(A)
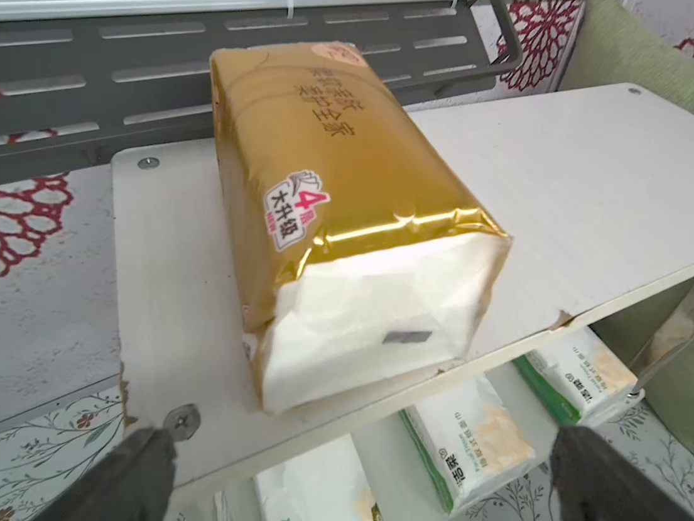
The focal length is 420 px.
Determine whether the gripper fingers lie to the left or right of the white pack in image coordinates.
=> left
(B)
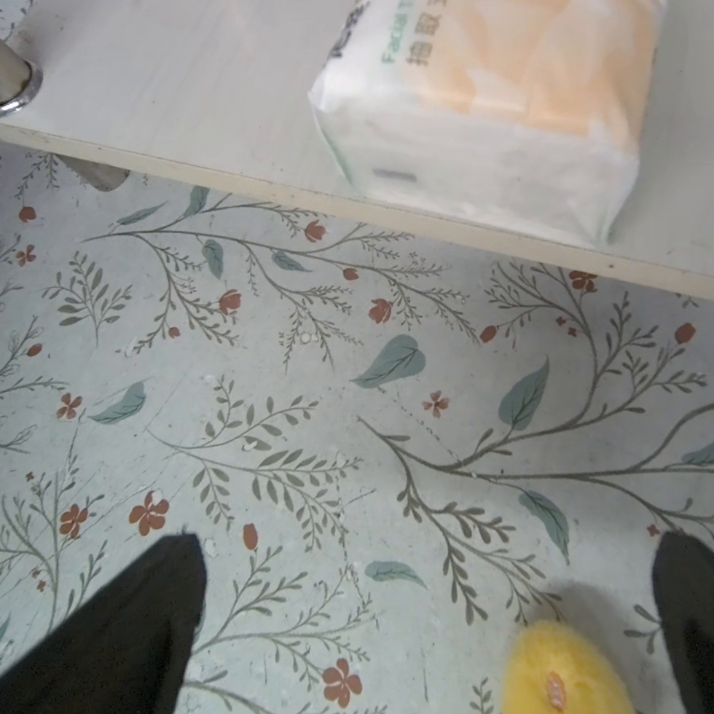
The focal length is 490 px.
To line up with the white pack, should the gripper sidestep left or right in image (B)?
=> right
